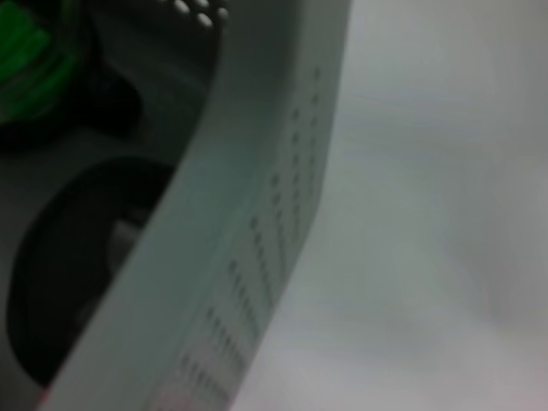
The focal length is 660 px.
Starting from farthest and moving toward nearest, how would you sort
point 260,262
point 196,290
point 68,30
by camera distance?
1. point 68,30
2. point 260,262
3. point 196,290

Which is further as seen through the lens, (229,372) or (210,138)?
(229,372)

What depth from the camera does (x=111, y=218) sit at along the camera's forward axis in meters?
0.17

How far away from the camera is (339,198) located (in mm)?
247

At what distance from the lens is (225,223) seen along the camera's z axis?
0.08m

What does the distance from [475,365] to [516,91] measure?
0.356ft

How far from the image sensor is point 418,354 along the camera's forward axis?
226 mm

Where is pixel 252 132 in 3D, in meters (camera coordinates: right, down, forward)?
(-0.003, -0.009, 0.083)

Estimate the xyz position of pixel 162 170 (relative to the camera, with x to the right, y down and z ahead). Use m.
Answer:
(-0.031, -0.010, 0.184)

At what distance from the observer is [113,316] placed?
77 mm

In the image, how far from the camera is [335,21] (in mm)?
132

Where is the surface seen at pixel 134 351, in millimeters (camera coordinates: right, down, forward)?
(-16, 17, 77)

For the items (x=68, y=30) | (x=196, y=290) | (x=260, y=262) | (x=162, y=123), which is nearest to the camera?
(x=196, y=290)

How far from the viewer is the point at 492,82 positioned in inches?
10.33

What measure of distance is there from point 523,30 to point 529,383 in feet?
0.46

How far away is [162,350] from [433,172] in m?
0.19

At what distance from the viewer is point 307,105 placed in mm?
136

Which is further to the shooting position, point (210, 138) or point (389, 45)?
point (389, 45)

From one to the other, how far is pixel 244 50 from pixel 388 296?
168 mm

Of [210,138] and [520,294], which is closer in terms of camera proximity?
[210,138]

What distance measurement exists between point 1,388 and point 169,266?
0.17 m

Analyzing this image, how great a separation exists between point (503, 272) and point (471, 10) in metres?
0.11

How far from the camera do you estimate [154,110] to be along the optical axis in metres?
0.26
